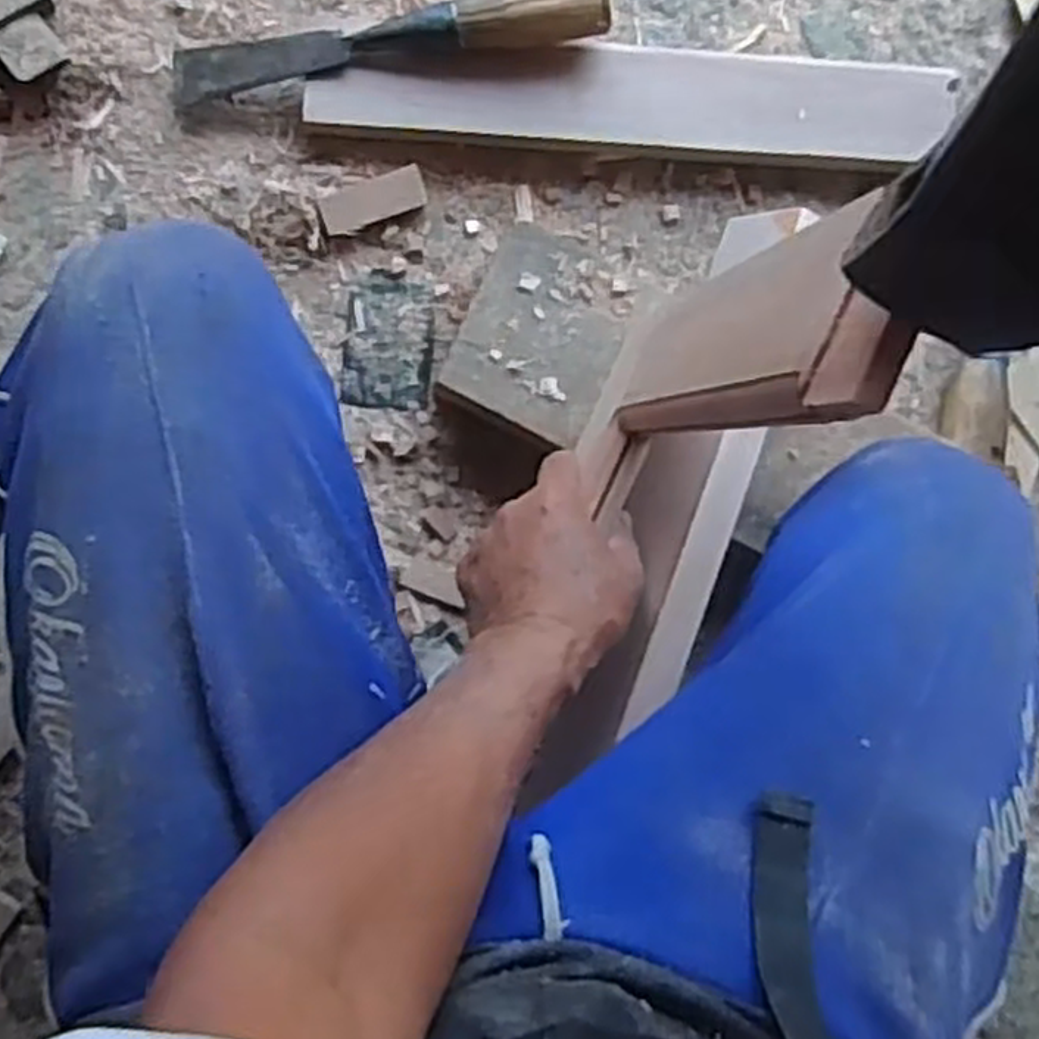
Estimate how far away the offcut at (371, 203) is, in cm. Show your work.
Edges: (318, 221), (425, 185)
Real size: about 7.5 cm
Size in pixels = sqrt((425 - 318)^2 + (221 - 185)^2) = 113 px
Focal length: about 1080 px
Depth = focal length * real size / size in pixels = 1080 * 7.5 / 113 = 71.7 cm
